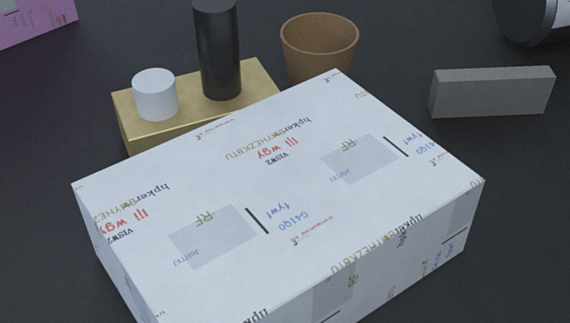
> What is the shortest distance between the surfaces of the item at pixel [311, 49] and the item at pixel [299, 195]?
2.5 cm.
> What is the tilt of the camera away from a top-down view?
46°.
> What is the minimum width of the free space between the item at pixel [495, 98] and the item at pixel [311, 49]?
4.7 cm.
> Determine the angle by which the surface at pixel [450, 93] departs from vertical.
0°.
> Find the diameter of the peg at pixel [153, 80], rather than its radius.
2.2 cm.
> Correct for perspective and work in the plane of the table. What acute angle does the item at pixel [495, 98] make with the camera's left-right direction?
3°.
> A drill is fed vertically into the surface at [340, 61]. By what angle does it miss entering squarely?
81°.
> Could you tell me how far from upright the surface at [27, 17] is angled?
0°.
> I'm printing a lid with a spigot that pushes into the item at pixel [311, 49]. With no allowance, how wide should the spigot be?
4.3 cm.
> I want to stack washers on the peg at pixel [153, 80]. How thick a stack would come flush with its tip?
1.8 cm.
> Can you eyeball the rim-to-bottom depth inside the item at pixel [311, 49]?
3.4 cm.
